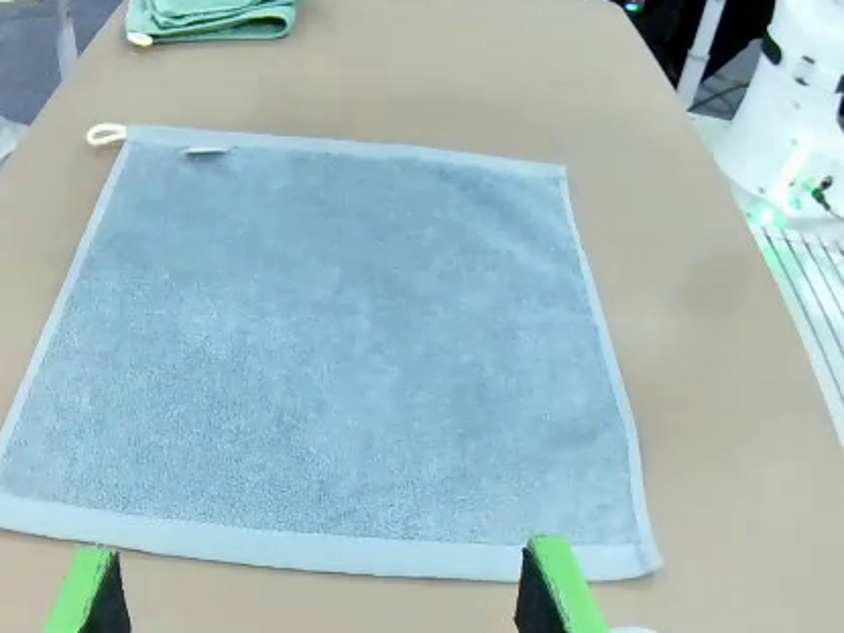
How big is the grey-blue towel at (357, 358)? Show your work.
True size ≈ 34.3 cm
Opposite edges: (44, 332), (619, 380)
Size in pixels = sqrt((619 - 44)^2 + (380 - 332)^2) = 577 px
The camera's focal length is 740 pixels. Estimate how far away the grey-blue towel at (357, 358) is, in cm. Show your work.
Distance = focal length * true size / size in pixels = 740 * 34.3 / 577 = 44.0 cm
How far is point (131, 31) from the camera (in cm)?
66.4
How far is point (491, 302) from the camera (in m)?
0.449
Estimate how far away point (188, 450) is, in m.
0.371
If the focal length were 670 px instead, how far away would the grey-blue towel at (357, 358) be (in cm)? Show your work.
Distance = focal length * true size / size in pixels = 670 * 34.3 / 577 = 39.8 cm
